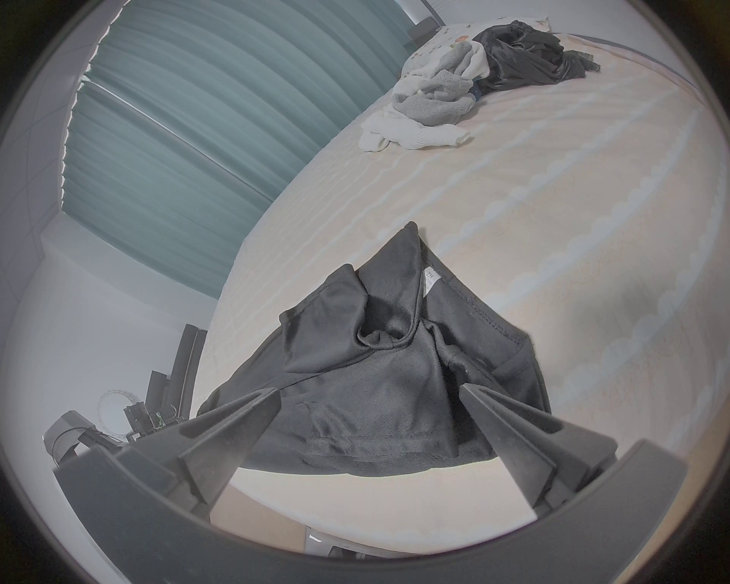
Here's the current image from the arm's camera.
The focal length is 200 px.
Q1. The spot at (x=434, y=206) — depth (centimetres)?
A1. 21.2 cm

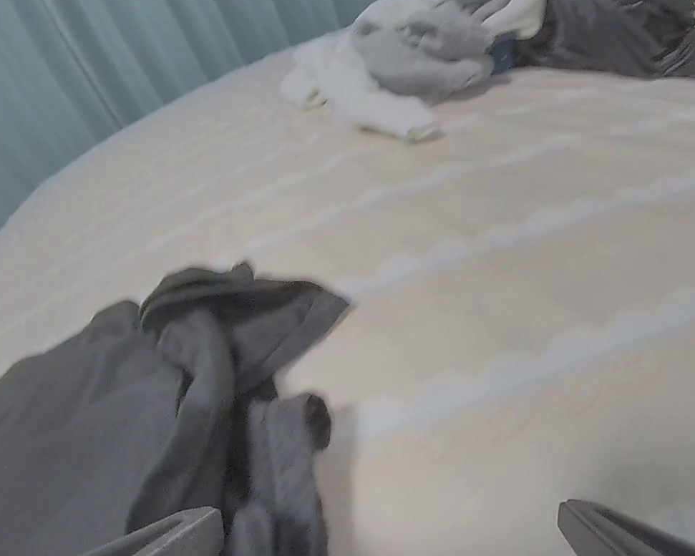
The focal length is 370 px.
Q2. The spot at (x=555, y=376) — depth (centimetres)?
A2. 12.5 cm

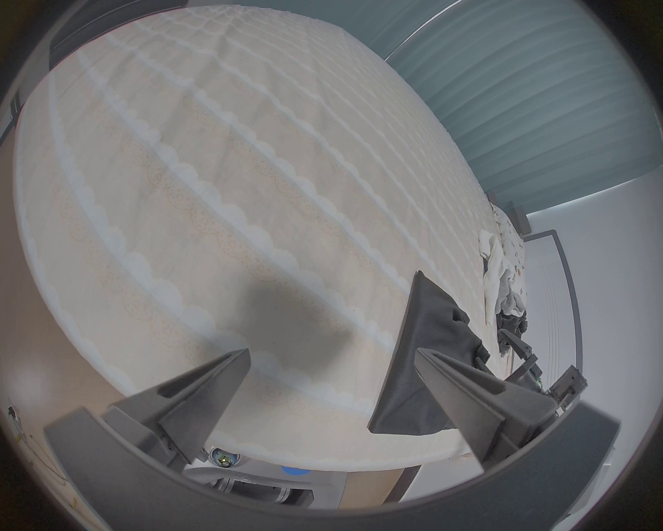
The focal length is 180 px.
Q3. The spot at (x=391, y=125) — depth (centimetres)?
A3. 32.7 cm

